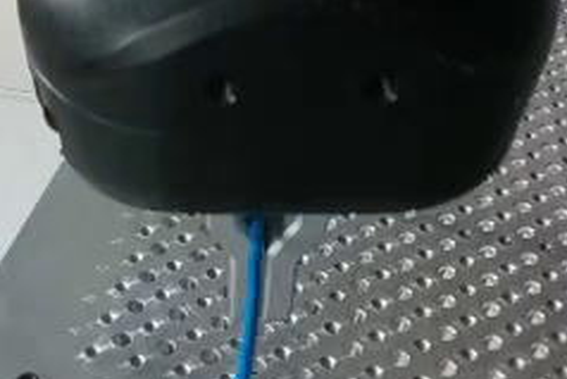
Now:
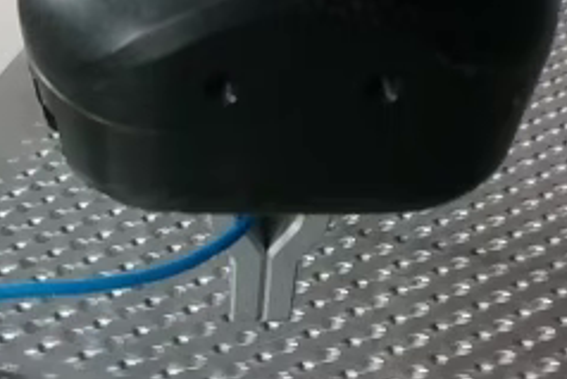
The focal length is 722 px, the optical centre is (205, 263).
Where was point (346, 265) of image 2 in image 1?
[533, 282]
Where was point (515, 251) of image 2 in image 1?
out of view
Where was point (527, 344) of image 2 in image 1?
out of view
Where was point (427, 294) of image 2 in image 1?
out of view
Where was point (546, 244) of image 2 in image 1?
out of view
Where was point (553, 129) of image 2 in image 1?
out of view
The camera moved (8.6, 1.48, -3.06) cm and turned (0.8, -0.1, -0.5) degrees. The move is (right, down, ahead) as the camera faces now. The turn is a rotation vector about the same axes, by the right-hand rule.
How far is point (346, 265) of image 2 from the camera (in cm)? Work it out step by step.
Match in image 1: (533, 282)
Lens distortion: small
Corrected for the turn = (533, 282) rotated by (-0.8, 0.1, 0.5) degrees = (534, 295)
Disparity in x = 534 - 346 = 188 px
Pixels from centre = 534 - 205 = 329 px
Depth = (focal length * move right - pixels from centre * move ahead) / disparity = (722 * 8.6 - 329 * (-3.06)) / 188 = (6209.2 - (-1006.74)) / 188 = 7215.94 / 188 = 38.4 cm
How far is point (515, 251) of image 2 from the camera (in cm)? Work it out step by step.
Match in image 1: out of view, so can't triangulate
Depth by eye: about 39.6 cm
